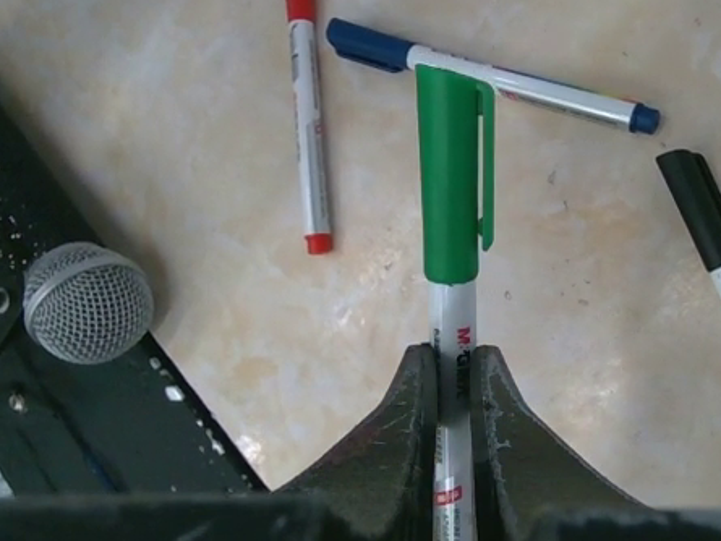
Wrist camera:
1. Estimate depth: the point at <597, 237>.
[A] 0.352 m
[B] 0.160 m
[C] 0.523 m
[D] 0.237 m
D
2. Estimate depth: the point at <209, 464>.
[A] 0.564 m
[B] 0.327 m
B
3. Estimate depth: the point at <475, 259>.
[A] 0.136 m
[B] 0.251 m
A
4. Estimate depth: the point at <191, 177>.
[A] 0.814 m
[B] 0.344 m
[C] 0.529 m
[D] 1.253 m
B
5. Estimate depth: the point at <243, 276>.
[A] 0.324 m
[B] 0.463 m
A
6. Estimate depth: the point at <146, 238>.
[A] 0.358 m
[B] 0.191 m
A
